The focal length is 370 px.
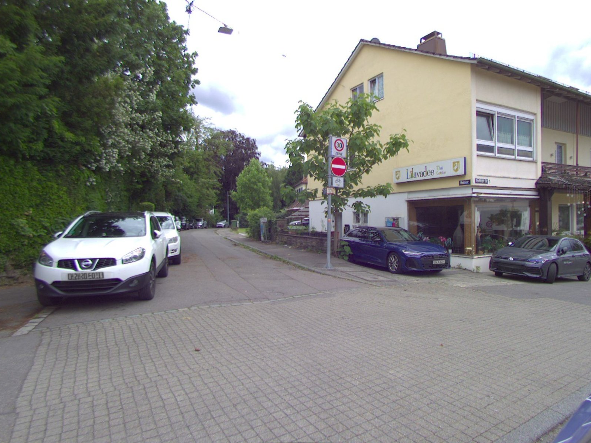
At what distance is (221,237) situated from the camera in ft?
84.9

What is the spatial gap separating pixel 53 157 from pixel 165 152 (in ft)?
19.5

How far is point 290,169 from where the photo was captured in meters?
14.6

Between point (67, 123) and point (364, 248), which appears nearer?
point (67, 123)

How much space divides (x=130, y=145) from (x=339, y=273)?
25.5 ft

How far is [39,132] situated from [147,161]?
20.0ft

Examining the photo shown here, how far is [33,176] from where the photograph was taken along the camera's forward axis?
847cm

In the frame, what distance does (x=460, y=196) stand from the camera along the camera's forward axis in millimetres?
13155

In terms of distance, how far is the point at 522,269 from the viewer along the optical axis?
1118 centimetres

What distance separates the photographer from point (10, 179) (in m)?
7.80

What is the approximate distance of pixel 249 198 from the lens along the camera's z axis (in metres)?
45.1

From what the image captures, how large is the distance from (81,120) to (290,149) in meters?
7.43

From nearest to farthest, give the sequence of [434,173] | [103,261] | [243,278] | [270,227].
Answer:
[103,261], [243,278], [434,173], [270,227]

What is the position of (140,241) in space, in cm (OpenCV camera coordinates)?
(-275, 35, 657)

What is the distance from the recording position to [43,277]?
5.83 meters

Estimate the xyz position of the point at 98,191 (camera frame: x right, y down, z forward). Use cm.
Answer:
(-605, -88, 1143)

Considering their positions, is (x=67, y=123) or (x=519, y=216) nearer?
(x=67, y=123)

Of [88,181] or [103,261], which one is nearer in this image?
[103,261]

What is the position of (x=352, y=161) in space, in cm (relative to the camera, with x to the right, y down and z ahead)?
(223, -222, 1410)

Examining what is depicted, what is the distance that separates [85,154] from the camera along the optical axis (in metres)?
9.95

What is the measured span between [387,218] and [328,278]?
7.58 meters

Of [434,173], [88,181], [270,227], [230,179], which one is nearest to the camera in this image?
[88,181]

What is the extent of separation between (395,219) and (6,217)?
13079 millimetres
